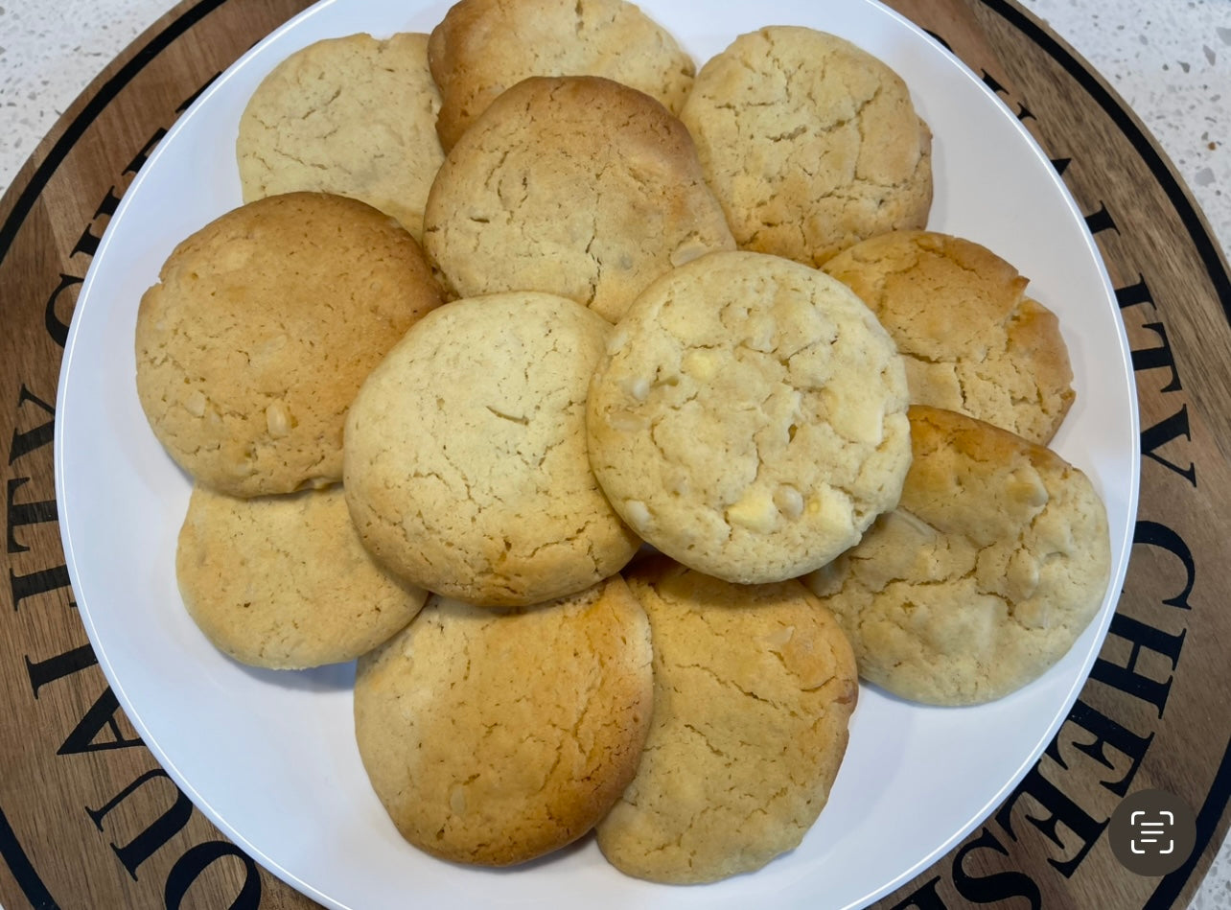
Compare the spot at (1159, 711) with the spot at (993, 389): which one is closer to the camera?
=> the spot at (993, 389)
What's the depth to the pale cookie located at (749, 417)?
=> 10.2 inches
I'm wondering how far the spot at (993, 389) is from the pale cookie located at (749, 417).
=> 2.9 inches
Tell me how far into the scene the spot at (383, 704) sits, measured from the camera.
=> 11.7 inches
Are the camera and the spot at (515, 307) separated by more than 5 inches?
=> yes
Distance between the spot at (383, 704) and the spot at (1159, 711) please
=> 9.1 inches
